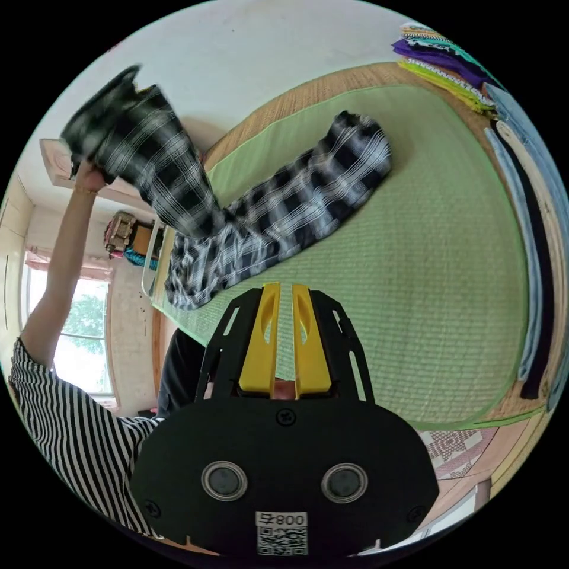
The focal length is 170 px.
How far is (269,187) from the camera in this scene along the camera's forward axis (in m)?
0.266

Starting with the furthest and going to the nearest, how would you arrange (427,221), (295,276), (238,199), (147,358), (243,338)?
(147,358), (238,199), (295,276), (427,221), (243,338)

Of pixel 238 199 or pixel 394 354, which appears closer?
pixel 394 354

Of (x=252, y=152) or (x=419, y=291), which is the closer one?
(x=419, y=291)

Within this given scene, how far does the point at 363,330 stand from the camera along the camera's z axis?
149 millimetres

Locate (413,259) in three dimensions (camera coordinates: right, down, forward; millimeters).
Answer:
(121, -28, 129)

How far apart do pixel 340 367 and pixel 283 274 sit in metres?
0.166

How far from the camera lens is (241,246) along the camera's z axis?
27.6cm

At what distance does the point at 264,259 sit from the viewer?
23.8 centimetres

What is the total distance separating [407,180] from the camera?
0.133 meters

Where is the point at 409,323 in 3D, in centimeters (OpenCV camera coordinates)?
(11.1, 3.2, 12.4)

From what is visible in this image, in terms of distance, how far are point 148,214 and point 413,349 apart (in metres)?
2.170

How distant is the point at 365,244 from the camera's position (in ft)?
0.528

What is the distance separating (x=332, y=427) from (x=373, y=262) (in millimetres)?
152

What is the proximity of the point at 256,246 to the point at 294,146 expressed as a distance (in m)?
0.215

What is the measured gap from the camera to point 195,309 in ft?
1.161

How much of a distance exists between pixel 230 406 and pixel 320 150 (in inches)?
12.35

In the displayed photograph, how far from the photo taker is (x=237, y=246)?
0.927ft

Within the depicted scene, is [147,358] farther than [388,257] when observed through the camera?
Yes

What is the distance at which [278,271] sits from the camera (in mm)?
226

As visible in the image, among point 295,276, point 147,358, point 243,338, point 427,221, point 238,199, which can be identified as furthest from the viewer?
point 147,358

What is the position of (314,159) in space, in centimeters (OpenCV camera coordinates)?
(4.4, -20.4, 21.4)

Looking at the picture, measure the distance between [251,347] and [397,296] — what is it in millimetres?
137
